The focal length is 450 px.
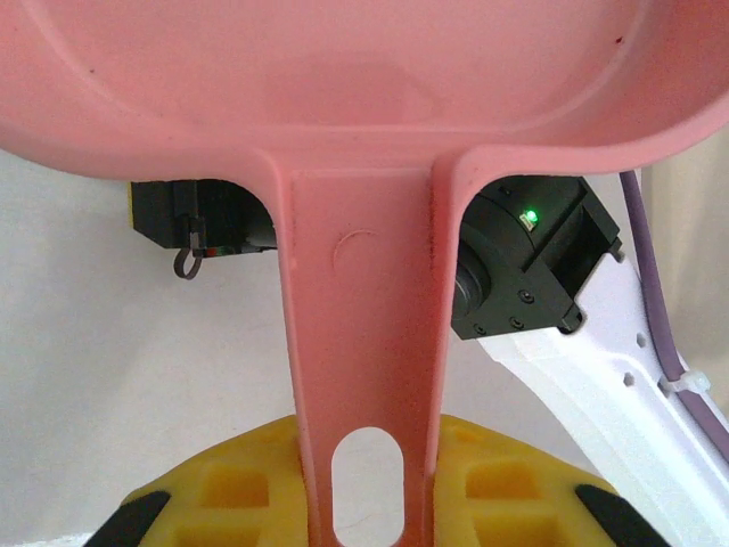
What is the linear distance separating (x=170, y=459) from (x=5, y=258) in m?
0.18

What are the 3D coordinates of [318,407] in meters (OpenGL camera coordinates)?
(-0.007, -0.021, -0.071)

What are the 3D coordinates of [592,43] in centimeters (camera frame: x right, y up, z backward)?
(4.8, 4.8, -9.3)

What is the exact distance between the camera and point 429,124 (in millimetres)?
95

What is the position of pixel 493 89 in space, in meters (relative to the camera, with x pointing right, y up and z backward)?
(0.027, 0.039, -0.094)

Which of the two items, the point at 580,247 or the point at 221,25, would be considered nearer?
the point at 221,25

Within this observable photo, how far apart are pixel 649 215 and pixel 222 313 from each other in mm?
771

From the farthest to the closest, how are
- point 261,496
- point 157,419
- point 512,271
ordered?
point 157,419 > point 512,271 > point 261,496

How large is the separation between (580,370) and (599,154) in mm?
145

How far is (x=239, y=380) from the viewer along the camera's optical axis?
372mm

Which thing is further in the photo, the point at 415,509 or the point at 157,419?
the point at 157,419

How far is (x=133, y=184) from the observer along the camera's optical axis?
27.6 centimetres

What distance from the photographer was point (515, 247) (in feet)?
0.58

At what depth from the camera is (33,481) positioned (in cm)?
29.3

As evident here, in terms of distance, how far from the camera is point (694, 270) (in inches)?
28.96

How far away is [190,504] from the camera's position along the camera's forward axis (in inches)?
2.39

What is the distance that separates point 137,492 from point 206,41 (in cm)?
8.2

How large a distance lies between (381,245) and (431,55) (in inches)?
1.96

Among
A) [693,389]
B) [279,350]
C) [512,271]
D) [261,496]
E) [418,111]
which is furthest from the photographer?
[279,350]

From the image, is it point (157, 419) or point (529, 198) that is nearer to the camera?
point (529, 198)

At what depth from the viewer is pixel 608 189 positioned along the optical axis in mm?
712

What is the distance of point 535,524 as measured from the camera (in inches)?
2.28

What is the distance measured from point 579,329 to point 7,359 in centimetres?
34.3
